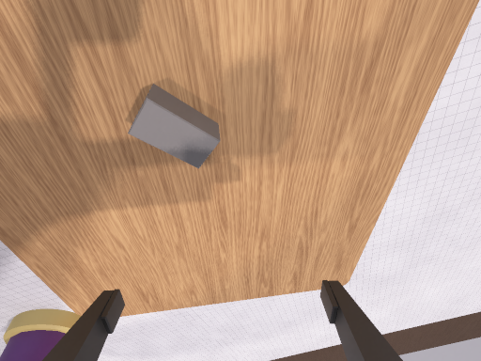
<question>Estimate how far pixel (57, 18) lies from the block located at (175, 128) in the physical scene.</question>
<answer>~0.080m</answer>
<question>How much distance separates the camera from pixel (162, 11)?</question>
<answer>~0.133m</answer>
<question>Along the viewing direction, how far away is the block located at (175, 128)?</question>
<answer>~0.148m</answer>
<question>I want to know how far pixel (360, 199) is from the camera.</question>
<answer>~0.246m</answer>
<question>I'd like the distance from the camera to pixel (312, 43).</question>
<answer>~0.152m</answer>
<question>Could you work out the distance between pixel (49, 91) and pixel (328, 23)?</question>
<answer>~0.171m</answer>
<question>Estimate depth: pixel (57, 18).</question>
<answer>~0.130m</answer>
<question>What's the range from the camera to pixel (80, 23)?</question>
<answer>~0.132m</answer>
